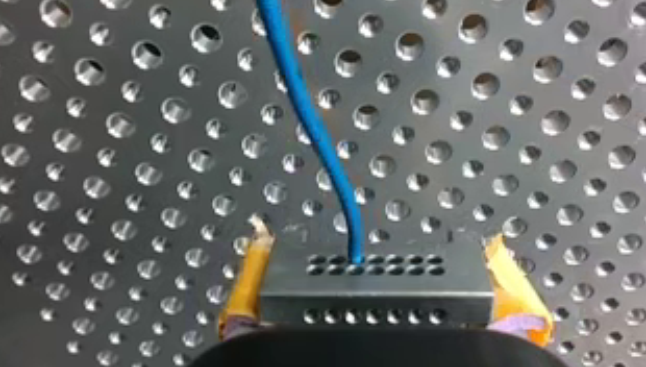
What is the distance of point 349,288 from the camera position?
111 mm

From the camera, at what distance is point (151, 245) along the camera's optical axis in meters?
0.244

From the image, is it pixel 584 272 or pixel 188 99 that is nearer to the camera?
pixel 188 99

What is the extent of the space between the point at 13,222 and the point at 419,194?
5.91 inches

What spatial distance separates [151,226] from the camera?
0.239 meters

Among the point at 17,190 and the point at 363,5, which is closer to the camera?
the point at 363,5

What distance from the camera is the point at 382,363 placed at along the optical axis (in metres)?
0.078

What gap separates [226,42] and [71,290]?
0.417ft

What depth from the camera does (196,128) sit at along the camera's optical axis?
0.706 feet

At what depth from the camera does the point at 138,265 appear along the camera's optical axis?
25.0 cm

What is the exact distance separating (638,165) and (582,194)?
0.021 meters

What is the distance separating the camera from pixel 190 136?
217 millimetres

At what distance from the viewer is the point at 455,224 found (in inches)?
9.16

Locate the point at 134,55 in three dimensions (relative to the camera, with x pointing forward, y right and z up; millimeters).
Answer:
(202, -59, 40)

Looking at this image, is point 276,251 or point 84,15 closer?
point 276,251

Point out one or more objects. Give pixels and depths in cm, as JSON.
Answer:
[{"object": "connector", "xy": [378, 303], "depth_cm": 11.0}, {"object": "perforated table", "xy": [597, 117], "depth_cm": 20.6}]

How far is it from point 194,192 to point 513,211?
0.117 meters

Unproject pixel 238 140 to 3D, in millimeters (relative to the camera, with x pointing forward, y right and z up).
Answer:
(217, -29, 15)
